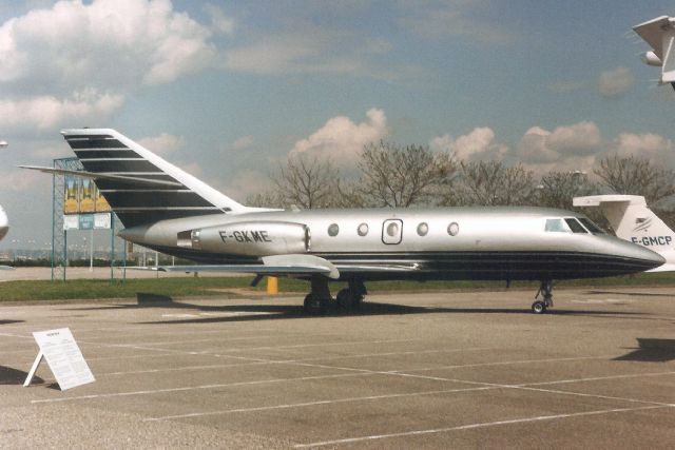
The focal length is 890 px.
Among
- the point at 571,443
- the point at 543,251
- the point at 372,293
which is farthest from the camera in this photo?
the point at 372,293

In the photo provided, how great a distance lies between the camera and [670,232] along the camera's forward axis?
107 feet

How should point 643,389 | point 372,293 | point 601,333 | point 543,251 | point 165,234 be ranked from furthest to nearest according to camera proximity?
point 372,293
point 165,234
point 543,251
point 601,333
point 643,389

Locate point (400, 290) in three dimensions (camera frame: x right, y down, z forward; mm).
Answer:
(2678, 2791, 37938)

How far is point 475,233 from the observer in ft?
79.3

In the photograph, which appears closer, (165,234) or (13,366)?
(13,366)

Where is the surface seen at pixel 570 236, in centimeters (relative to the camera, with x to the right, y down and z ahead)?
(615, 31, 2350)

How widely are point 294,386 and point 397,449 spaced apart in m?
3.73

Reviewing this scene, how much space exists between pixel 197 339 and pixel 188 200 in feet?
36.4

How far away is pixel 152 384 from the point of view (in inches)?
451

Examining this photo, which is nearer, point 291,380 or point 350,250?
point 291,380

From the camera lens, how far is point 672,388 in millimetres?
11008

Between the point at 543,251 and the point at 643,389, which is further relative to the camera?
the point at 543,251

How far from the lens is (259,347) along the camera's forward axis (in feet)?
52.9

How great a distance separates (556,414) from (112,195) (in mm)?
22013

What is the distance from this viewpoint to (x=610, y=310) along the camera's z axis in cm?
2661

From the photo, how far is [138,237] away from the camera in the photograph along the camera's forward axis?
28.5 meters

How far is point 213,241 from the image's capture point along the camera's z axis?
26875mm

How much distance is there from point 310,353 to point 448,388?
14.6 ft

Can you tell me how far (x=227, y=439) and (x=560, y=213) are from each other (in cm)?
1775

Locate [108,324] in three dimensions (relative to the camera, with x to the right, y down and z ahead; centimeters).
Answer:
(-556, 240, 2155)

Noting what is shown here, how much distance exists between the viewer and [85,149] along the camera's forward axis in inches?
1120

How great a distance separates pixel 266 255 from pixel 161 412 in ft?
56.1
